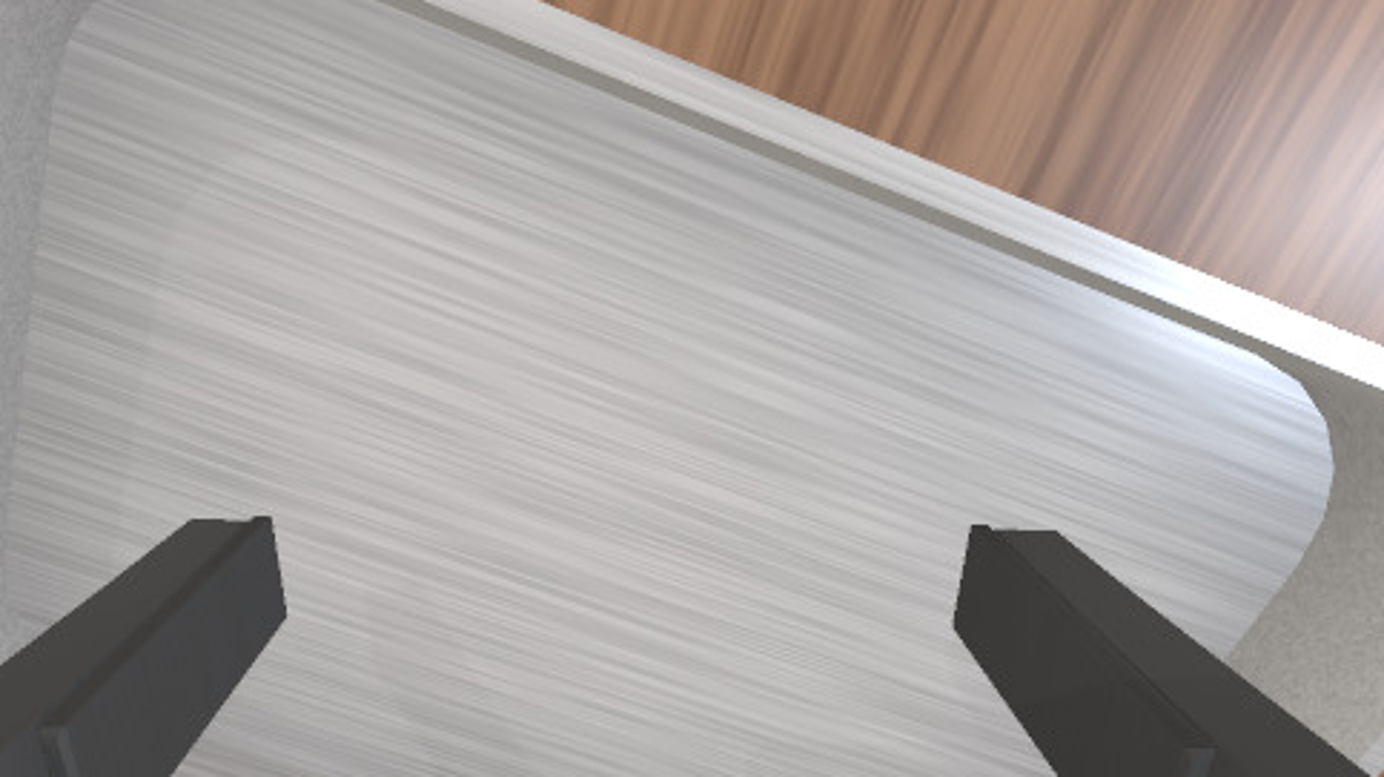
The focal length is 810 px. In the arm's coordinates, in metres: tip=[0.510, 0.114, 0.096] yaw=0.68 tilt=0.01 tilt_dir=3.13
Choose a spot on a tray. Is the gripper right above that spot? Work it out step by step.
Tray: at (583, 471)
Going straight down, the gripper lands at: (619, 500)
Offset right in the image ~ -0.005 m
Offset up in the image ~ 0.004 m
Image right, in the arm's axes = (cos(yaw), sin(yaw)) = (cos(0.68), sin(0.68)) = (0.778, 0.629)
Image up, in the arm's axes = (-sin(yaw), cos(yaw)) = (-0.629, 0.778)
Move = offset right * image right + offset up * image up = -0.005 * (0.778, 0.629) + 0.004 * (-0.629, 0.778) = (-0.006, 0.000) m
New position = tip + move = (0.510, 0.114) + (-0.006, 0.000) = (0.504, 0.114) m
Length of the move = sqrt((-0.006)**2 + 0.000**2) = 0.006 m
Lined up (within 0.02 m)? 0.006 < 0.02, so yes
